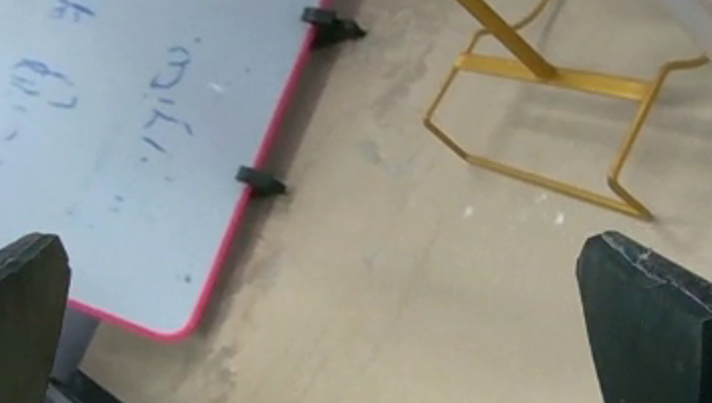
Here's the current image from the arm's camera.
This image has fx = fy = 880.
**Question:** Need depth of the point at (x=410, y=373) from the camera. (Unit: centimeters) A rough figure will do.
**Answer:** about 54 cm

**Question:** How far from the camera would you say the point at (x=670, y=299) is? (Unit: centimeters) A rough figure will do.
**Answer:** about 11 cm

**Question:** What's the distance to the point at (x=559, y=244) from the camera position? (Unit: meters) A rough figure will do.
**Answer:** about 0.50 m

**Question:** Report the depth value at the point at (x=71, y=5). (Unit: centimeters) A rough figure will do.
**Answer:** about 74 cm

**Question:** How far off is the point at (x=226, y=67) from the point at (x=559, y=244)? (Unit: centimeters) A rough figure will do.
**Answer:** about 35 cm

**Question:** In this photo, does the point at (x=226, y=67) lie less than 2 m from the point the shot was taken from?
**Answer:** yes

